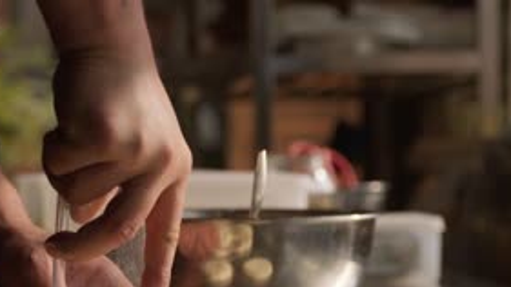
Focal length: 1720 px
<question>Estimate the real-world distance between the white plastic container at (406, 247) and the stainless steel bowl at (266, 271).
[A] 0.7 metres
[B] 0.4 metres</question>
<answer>A</answer>
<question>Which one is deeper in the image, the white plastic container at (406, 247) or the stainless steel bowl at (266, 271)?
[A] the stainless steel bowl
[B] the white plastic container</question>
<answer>B</answer>
